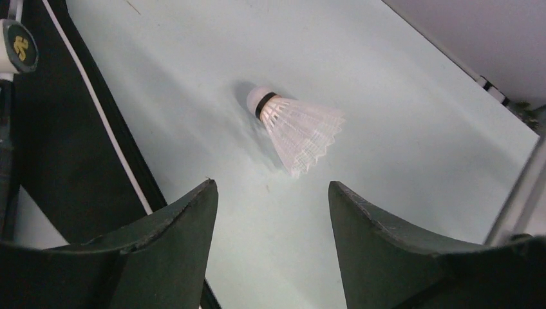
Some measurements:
### Is the target, the white shuttlecock, left or right of where the fingers are?
[A] right
[B] left
[A]

### Project the fingertip-to-white shuttlecock vector onto the approach axis: how long is it?
[A] 16.6 cm
[B] 5.6 cm
[C] 11.5 cm
[D] 8.0 cm
[D]

